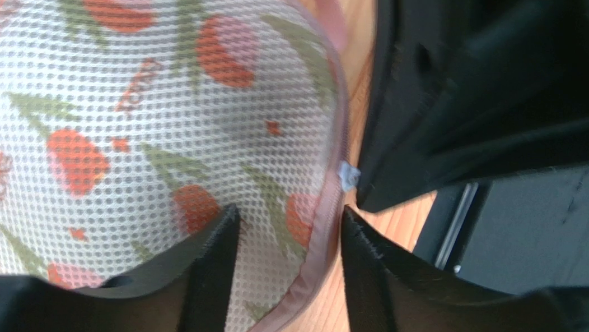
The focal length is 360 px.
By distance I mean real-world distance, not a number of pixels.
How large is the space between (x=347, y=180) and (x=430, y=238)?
0.325 ft

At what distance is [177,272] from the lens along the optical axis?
0.081 metres

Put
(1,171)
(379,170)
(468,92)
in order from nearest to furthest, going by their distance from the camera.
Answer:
(468,92) < (379,170) < (1,171)

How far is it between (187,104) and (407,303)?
0.100 m

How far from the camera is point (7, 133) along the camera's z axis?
0.127 m

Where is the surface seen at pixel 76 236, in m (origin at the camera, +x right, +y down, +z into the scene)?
(-0.079, 0.026, 0.130)

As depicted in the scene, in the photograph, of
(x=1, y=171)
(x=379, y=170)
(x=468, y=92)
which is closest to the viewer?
(x=468, y=92)

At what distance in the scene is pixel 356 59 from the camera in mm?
200

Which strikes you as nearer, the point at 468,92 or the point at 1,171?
the point at 468,92

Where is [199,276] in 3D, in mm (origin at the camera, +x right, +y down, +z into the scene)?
(-22, 26, 85)

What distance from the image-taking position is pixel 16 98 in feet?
0.414

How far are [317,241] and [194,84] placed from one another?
7.3cm

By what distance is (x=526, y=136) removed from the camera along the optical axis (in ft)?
0.285

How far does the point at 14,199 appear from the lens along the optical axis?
130 millimetres

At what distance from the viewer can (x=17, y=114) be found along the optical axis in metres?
0.126

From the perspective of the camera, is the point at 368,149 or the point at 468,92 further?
the point at 368,149

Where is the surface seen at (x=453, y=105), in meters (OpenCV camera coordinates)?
(0.034, -0.013, 0.078)

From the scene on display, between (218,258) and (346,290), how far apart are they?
48 millimetres

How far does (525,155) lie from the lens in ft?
0.341

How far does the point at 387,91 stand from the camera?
0.094 m

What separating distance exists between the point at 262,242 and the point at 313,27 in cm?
8.6

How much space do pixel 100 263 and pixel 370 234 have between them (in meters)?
0.098

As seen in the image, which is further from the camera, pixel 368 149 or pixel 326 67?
pixel 326 67
